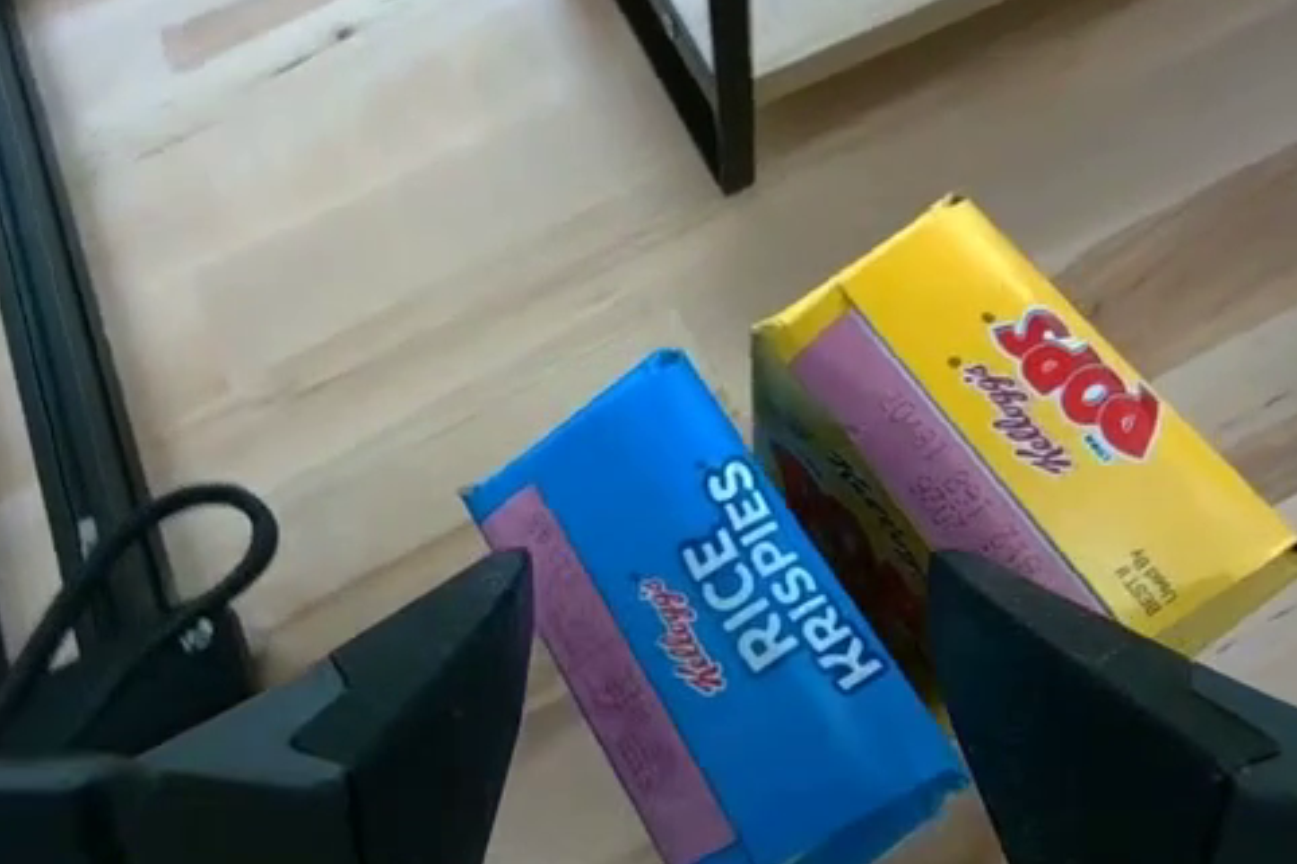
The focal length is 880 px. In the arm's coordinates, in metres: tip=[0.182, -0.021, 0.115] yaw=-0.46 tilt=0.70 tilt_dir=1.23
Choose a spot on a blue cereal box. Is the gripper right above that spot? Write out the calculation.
Blue cereal box: pixel (779, 752)
Spot straight below the gripper: (744, 610)
Error right in the picture ~ 0.004 m
Error up in the picture ~ -0.018 m
Picture right, in the arm's axes = (cos(yaw), sin(yaw)) = (cos(-0.46), sin(-0.46)) = (0.896, -0.444)
Picture up, in the arm's axes = (-sin(yaw), cos(yaw)) = (0.444, 0.896)
Move = error right * picture right + error up * picture up = 0.004 * (0.896, -0.444) + (-0.018) * (0.444, 0.896) = (-0.004, -0.018) m
Target = tip + move = (0.182, -0.021) + (-0.004, -0.018) = (0.178, -0.039) m
Distance to move = sqrt((-0.004)**2 + (-0.018)**2) = 0.018 m
Lined up (within 0.02 m)? 0.018 < 0.02, so yes
